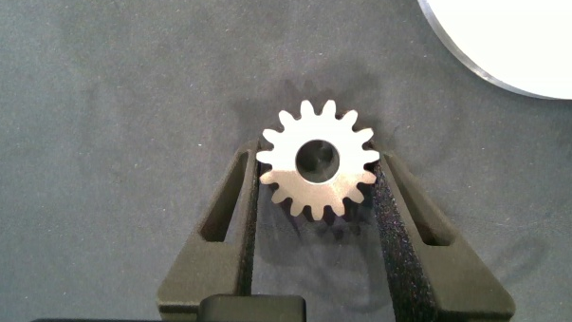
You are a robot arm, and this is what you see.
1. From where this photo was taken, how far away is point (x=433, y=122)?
12.8 cm or so.
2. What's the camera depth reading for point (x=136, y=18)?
12.3 cm or so.
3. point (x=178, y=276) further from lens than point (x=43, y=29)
No.
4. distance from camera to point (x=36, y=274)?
Maybe 14.2 cm.
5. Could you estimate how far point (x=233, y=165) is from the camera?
10.7 cm, roughly.
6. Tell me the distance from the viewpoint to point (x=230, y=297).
Roughly 6.3 cm.
